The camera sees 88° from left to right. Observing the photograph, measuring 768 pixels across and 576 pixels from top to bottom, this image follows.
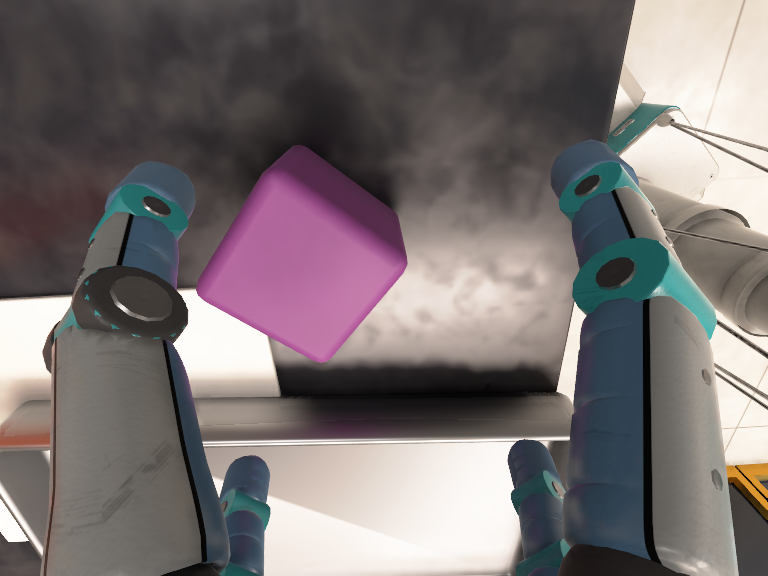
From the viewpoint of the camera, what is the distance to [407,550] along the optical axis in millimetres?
424

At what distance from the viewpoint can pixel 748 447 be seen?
1.80 metres

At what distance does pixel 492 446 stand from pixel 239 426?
0.21m

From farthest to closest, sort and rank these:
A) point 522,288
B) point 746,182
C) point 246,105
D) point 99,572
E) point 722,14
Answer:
point 746,182 > point 722,14 > point 522,288 > point 246,105 > point 99,572

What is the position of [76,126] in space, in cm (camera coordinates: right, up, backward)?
(-17.7, 9.3, -23.0)

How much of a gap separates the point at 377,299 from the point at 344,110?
0.375ft

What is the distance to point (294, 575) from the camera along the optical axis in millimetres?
438

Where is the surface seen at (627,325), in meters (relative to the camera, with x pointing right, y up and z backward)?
(0.033, -0.005, -0.054)

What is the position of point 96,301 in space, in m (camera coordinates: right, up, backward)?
(-0.039, -0.002, -0.055)

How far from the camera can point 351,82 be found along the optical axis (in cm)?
22.4

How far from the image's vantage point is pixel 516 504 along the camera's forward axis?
12.8cm

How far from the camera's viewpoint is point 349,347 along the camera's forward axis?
308 millimetres

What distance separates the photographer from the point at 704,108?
3.703 feet

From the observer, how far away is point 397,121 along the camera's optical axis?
234 millimetres

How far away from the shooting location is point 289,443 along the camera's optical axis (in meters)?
0.28

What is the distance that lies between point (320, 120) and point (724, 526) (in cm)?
23.8

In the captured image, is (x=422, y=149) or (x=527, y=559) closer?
(x=527, y=559)

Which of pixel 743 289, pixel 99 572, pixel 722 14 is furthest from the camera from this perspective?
pixel 722 14

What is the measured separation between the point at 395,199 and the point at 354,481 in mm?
264

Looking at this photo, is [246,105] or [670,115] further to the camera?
[670,115]

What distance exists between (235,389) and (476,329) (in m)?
0.20

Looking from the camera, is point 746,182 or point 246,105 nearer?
point 246,105

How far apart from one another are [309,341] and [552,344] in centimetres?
20.2
